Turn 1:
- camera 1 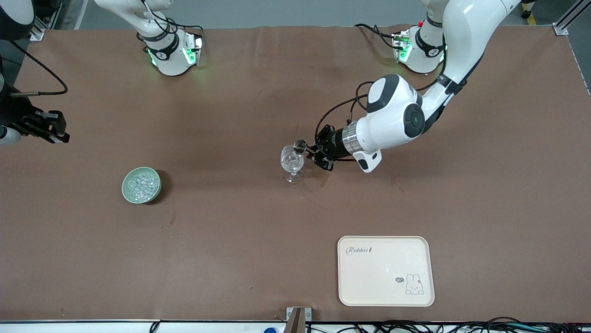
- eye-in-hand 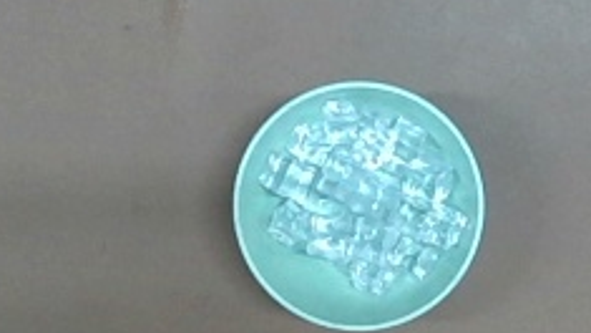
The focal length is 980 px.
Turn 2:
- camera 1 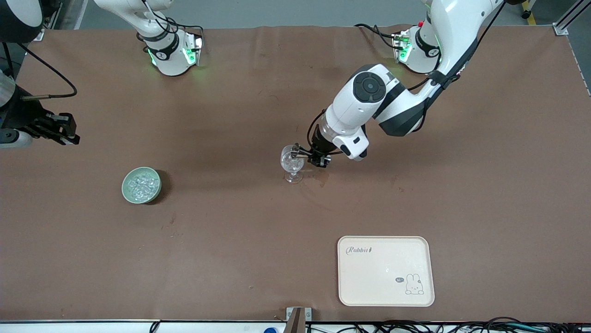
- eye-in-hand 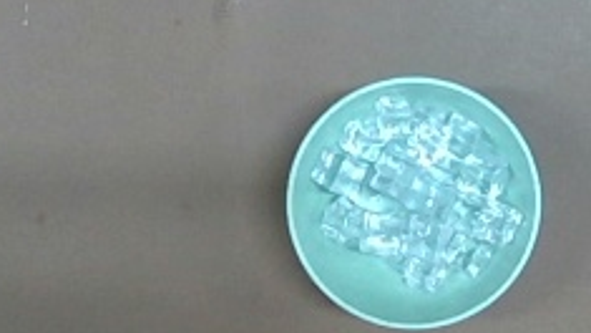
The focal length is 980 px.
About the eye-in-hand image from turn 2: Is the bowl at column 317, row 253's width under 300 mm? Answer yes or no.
Yes
